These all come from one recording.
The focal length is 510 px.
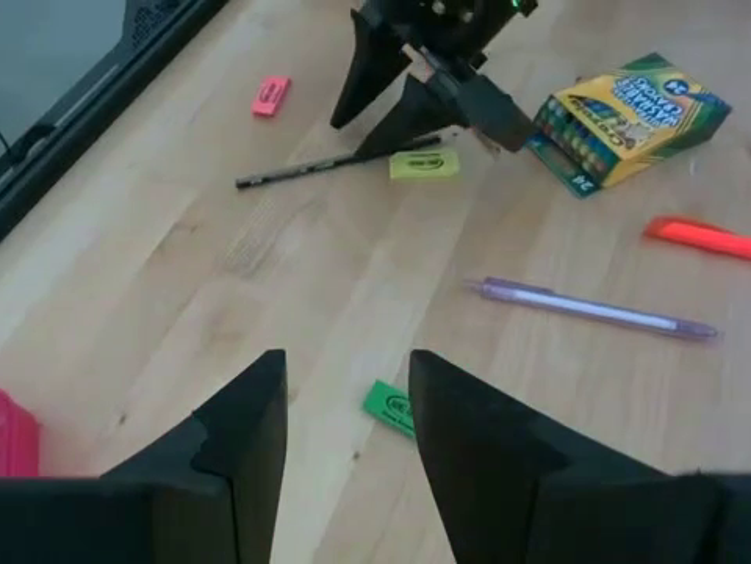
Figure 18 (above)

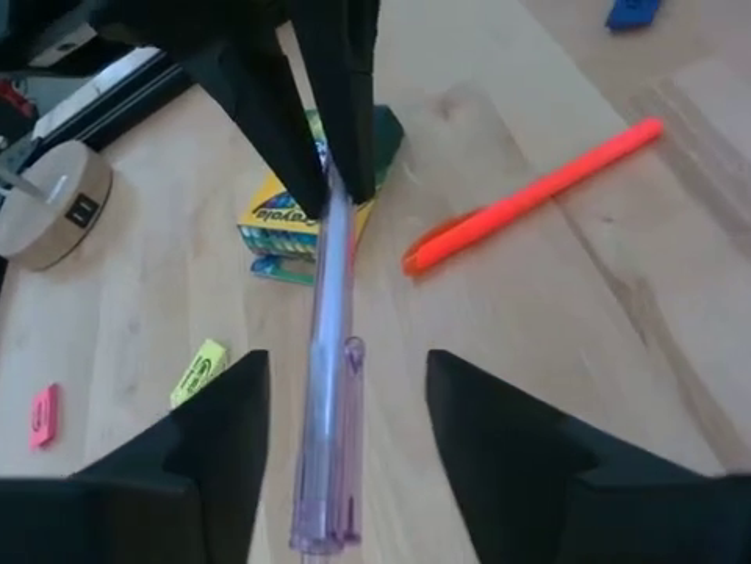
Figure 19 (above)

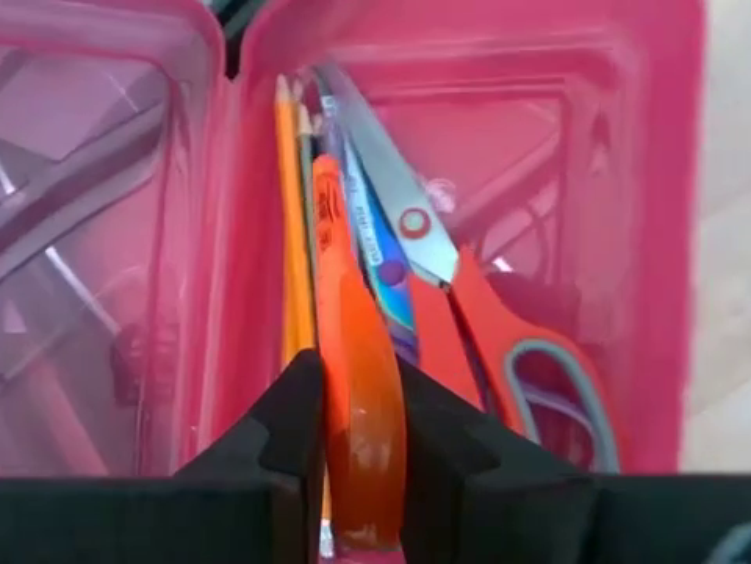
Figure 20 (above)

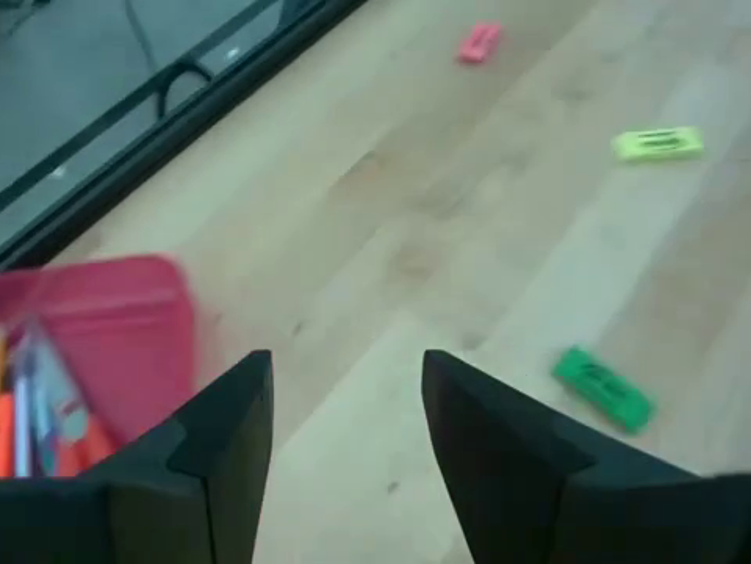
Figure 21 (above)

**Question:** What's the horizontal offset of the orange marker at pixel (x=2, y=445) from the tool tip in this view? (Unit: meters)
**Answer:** left by 0.173

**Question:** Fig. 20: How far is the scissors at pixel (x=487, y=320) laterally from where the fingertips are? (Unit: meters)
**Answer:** right by 0.050

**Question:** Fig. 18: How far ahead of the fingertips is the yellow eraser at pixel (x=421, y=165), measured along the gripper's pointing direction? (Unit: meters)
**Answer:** 0.284

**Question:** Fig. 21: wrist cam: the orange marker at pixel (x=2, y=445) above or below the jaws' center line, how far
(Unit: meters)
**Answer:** down by 0.117

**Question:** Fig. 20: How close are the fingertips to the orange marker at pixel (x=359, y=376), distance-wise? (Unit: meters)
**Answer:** 0.023

